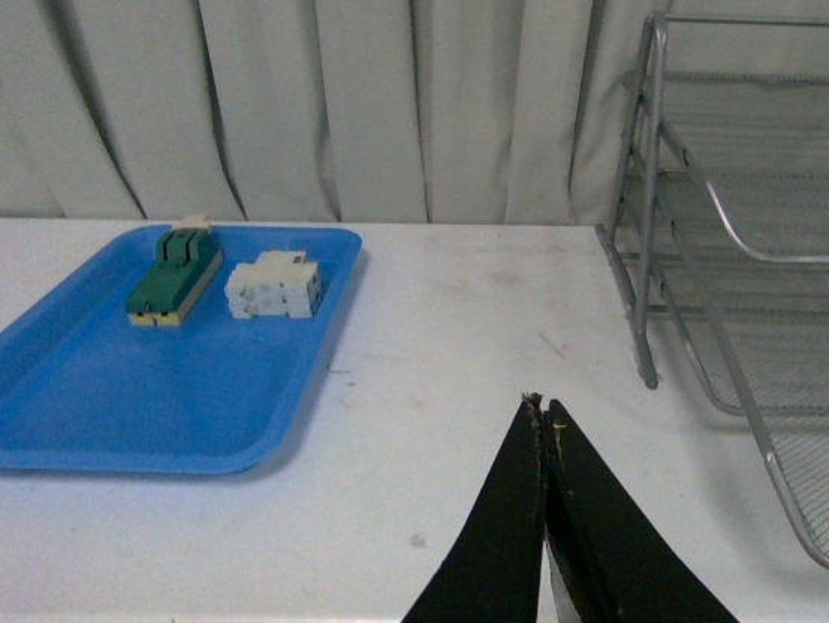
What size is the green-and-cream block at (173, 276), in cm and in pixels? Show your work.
Physical size ≈ 12.0 cm
Edges: (141, 326), (206, 228)
Apparent size = √((206 - 141)² + (326 - 228)²) = 118 px
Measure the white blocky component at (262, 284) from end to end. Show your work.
Physical size ≈ 8.5 cm
Edges: (226, 284), (320, 284)
Apparent size = 320 - 226 = 94 px
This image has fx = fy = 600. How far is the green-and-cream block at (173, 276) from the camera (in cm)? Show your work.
Depth = focal length · physical size / apparent size = 600 · 12.0 / 118 = 61.0 cm
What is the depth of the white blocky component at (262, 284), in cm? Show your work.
Depth = focal length · physical size / apparent size = 600 · 8.5 / 94 = 54.3 cm
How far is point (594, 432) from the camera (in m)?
0.448
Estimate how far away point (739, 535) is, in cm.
37.1
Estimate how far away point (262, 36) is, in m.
0.600
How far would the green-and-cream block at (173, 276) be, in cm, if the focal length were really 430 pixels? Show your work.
Depth = focal length · physical size / apparent size = 430 · 12.0 / 118 = 43.7 cm
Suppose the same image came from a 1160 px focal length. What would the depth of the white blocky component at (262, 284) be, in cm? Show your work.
Depth = focal length · physical size / apparent size = 1160 · 8.5 / 94 = 104.9 cm
